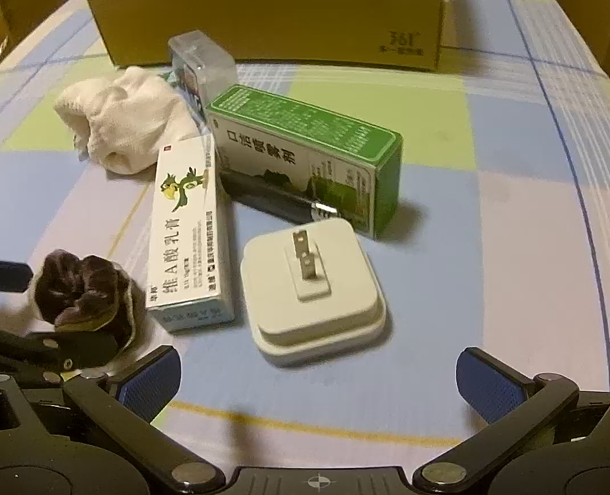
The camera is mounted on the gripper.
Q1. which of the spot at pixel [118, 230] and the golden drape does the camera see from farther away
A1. I can't answer that: there isn't a golden drape in the photo.

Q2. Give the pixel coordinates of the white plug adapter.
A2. [313, 293]

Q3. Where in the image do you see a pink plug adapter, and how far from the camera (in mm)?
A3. The camera can't see the pink plug adapter from here.

